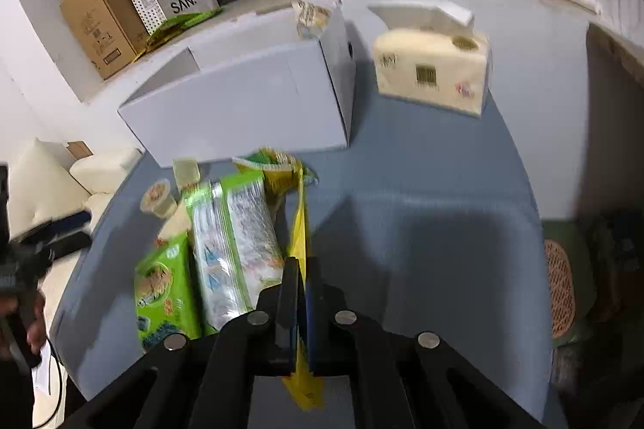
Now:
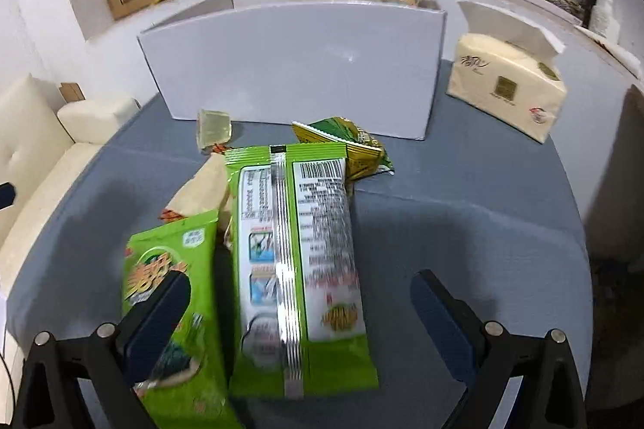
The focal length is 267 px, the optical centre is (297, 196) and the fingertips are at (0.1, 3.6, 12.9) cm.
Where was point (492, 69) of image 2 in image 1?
[409, 60]
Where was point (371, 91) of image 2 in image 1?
[288, 119]
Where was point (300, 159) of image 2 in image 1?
[231, 188]
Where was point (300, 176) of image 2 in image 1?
[231, 199]
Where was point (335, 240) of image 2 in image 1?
[259, 238]
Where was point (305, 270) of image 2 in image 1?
[242, 261]
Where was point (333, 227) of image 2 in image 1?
[256, 229]
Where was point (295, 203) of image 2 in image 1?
[230, 219]
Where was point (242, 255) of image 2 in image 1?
[201, 260]
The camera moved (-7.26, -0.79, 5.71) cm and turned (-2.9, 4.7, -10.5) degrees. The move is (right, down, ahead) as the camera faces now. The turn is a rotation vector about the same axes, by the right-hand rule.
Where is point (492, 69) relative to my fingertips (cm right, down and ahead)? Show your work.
Match in image 1: (409, 60)
Lens distortion: too large to triangulate
Depth ≈ 19.6 cm
Right of the camera ≈ 20.1 cm
Down from the camera ≈ -13.2 cm
Offset = (right, down, depth) − fingertips = (20.1, -13.2, 19.6) − (0.1, 3.6, 12.9) = (20.0, -16.8, 6.7) cm
Would closing now pinch that exact spot? no
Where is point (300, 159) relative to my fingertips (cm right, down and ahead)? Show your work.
Match in image 1: (231, 188)
Lens distortion: small
Without the rotation = (231, 188) rotated by (2.9, -4.7, 10.5) degrees = (211, 160)
Disparity in x = 211 − 300 = -89 px
Pixels from centre = 211 − 297 = -86 px
Depth = (focal length × move right − pixels from centre × move ahead) ÷ disparity = (267 × (-7.26) − (-86) × 5.71) ÷ (-89) = (-1938.42 − (-491.06)) ÷ (-89) = -1447.36 ÷ (-89) = 16.3 cm
Right of the camera = (x − centre x) × depth ÷ focal length = (300 − 297) × 16.3 ÷ 267 = 0.2 cm
Down from the camera = (y − centre y) × depth ÷ focal length = (159 − 196) × 16.3 ÷ 267 = -2.3 cm
Offset = (right, down, depth) − fingertips = (0.2, -2.3, 16.3) − (0.1, 3.6, 12.9) = (0.1, -5.9, 3.4) cm
Would closing now pinch that exact spot? no
